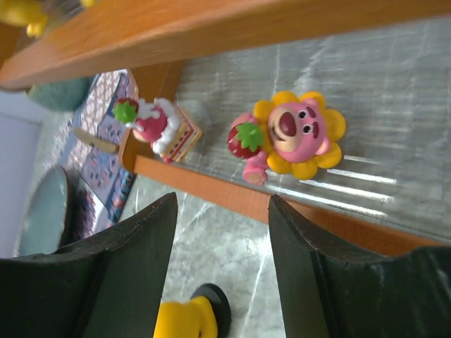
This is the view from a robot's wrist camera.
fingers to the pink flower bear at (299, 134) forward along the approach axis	3.4 centimetres
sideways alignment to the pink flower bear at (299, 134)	4.4 centimetres to the right
